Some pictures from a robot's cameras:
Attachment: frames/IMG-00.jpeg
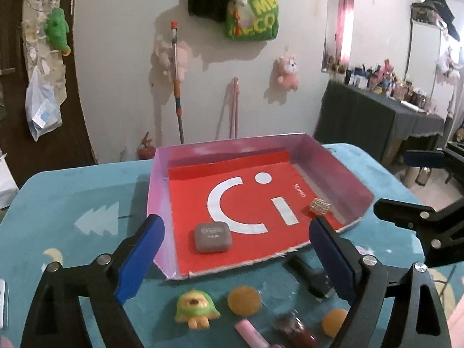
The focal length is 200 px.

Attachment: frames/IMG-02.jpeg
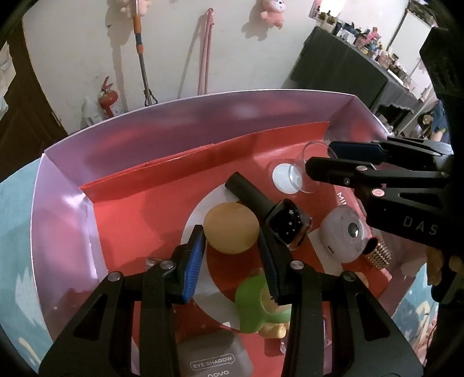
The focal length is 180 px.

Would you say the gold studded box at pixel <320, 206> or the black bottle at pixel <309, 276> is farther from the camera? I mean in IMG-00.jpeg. the gold studded box
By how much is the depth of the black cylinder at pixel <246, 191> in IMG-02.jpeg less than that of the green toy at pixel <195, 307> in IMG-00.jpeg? 2.3 cm
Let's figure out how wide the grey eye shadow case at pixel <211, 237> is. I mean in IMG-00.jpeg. ~4.9 cm
